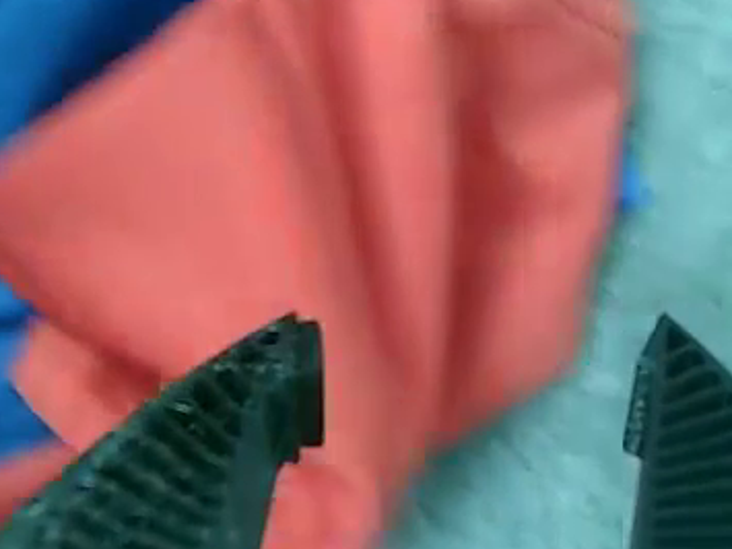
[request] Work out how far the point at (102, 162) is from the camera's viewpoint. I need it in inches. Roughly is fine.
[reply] 8
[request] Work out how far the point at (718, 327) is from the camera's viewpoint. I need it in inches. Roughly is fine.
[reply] 10
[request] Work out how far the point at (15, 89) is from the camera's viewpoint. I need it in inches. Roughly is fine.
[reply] 10
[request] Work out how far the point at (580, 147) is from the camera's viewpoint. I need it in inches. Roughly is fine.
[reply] 9
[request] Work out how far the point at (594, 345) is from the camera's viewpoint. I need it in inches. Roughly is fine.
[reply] 10
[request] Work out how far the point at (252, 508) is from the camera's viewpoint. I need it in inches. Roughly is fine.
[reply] 4
